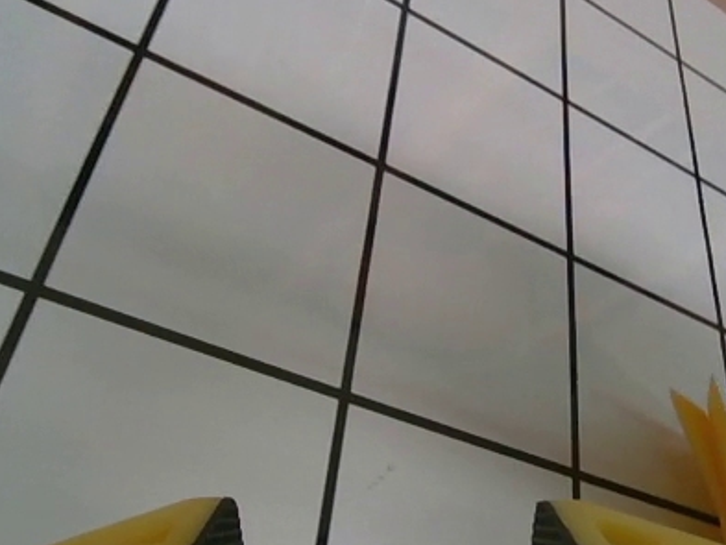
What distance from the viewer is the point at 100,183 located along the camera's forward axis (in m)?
0.230

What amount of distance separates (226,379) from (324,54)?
0.498ft

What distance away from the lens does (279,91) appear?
28.5cm

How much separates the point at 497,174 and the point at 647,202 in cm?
10.2

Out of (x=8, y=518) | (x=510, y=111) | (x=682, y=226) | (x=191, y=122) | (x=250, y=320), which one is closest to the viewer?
(x=8, y=518)

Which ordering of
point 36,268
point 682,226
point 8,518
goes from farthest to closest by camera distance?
point 682,226
point 36,268
point 8,518

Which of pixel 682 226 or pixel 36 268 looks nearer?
pixel 36 268

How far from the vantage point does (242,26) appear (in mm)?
290

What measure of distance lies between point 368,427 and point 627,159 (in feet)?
0.756

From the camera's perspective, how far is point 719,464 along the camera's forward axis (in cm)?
29.9

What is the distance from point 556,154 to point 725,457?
157 mm

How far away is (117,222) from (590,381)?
0.194m

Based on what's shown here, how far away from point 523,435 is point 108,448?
0.486 feet

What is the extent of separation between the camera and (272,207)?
0.259 m

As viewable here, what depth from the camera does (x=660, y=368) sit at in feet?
1.069

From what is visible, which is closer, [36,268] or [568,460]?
[36,268]

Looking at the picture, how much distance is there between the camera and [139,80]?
255 mm

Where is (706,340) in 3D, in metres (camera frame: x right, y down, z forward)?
(0.168, 0.033, 0.353)

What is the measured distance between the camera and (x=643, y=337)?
330 millimetres

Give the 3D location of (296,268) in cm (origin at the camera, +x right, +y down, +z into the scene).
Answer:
(-2.3, -0.1, 25.2)

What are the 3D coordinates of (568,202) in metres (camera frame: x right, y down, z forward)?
(0.098, -0.033, 0.346)

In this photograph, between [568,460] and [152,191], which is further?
[568,460]

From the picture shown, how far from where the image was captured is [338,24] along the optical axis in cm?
31.9
